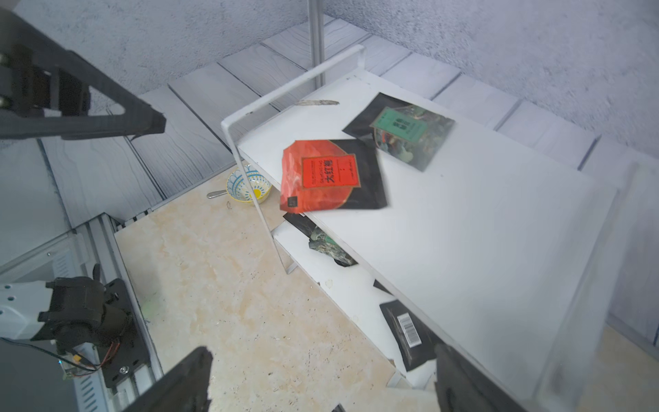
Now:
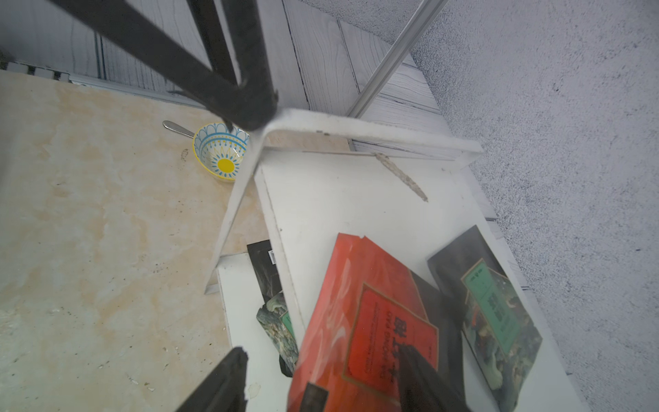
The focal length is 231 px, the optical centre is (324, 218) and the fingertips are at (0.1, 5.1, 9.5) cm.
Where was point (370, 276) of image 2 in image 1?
[304, 153]
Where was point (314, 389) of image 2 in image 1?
[291, 198]
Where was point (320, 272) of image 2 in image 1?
[280, 165]
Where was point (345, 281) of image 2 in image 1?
[291, 161]
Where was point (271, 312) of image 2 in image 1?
[316, 240]
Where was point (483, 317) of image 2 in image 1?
[389, 134]
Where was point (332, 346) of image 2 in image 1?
[293, 181]
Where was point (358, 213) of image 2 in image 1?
[295, 135]
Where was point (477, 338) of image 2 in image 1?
[389, 145]
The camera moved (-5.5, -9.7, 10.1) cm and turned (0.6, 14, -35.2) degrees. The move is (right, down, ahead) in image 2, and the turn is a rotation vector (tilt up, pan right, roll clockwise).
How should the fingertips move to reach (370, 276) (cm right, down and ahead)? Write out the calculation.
Same point in image 1: (304, 153)
Lens distortion: small, but non-square pixels can throw off triangulation
Depth by eye ≈ 11.0 cm
Right of the camera ≈ 2.2 cm
Down from the camera ≈ 2.5 cm
Offset = (right, down, depth) − fingertips = (2.2, 2.5, 11.0) − (0.1, 5.1, 9.5) = (2.1, -2.6, 1.5) cm
Between the fingers? no
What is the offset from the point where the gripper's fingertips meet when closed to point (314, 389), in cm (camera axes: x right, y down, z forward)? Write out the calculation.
Same point in image 1: (291, 198)
Lens distortion: small
With the camera's turn undone = (291, 198) rotated by (-0.6, -14, 35.2) degrees = (252, 165)
Disparity in y = 165 − 389 = -224 px
Pixels from centre = 165 − 218 = -53 px
Depth = (focal length × move down − pixels from centre × move ahead) ÷ disparity = (231 × (-9.7) − (-53) × 10.1) ÷ (-224) = (-2240.7 − (-535.3)) ÷ (-224) = -1705.4 ÷ (-224) = 7.6 cm
Right of the camera ≈ -0.4 cm
Down from the camera ≈ 5.2 cm
Offset = (right, down, depth) − fingertips = (-0.4, 5.2, 7.6) − (0.1, 5.1, 9.5) = (-0.5, 0.1, -1.9) cm
Between the fingers? yes
